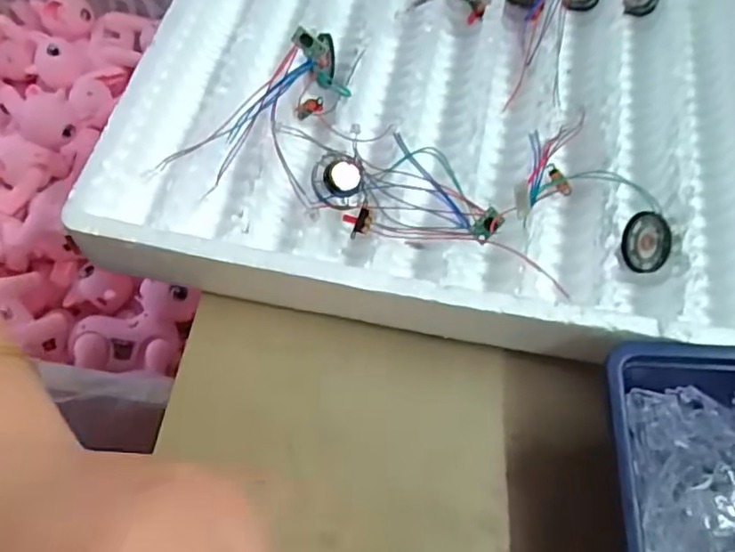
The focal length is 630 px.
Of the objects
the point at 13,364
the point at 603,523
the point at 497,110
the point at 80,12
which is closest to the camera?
the point at 13,364

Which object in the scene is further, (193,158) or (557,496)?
(193,158)

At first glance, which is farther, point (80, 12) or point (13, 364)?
point (80, 12)

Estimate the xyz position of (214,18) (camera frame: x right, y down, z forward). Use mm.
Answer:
(-89, -151, 367)

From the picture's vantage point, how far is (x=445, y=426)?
27.3 cm

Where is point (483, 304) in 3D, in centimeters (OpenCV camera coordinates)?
(4.7, 1.1, 25.3)

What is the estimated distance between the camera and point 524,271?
10.61 inches

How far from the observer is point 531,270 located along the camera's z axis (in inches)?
10.59

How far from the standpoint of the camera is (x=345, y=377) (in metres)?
0.280

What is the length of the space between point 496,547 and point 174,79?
0.277 meters

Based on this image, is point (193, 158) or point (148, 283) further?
point (148, 283)

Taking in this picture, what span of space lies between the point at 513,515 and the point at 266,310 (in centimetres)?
14.1

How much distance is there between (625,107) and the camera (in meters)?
0.337

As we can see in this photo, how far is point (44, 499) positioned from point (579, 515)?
7.74 inches

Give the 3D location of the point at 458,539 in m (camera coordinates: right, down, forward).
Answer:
(0.037, 0.107, 0.253)

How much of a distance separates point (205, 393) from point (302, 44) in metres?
0.161

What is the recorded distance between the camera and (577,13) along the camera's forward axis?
14.79 inches

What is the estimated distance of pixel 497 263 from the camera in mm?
296

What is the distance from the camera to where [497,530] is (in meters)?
0.255

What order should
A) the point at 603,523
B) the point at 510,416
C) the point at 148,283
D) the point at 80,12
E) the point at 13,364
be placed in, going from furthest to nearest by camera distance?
the point at 80,12 → the point at 148,283 → the point at 510,416 → the point at 603,523 → the point at 13,364

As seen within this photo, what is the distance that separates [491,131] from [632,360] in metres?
0.145

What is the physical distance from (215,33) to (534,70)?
184mm

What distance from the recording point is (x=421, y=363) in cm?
28.3
